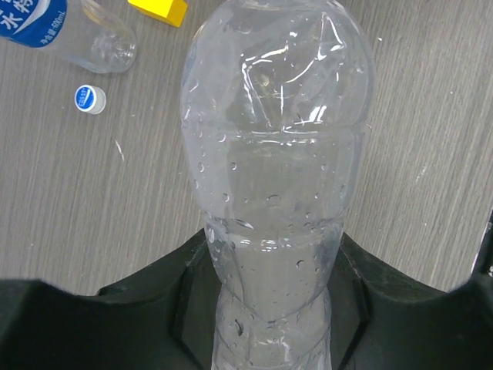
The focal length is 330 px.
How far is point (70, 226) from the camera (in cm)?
39.4
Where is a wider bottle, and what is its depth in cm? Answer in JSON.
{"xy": [67, 27], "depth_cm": 27.3}
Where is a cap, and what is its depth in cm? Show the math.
Pixel: (90, 99)
Edge pixels: (74, 95), (105, 103)
Span in pixels = √((105 − 74)² + (103 − 95)²) = 32 px
True span ≈ 3.4 cm
Depth = focal length × true span ÷ span in pixels = 330 × 3.4 ÷ 32 = 35.1 cm
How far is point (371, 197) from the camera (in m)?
0.303
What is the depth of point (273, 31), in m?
0.080
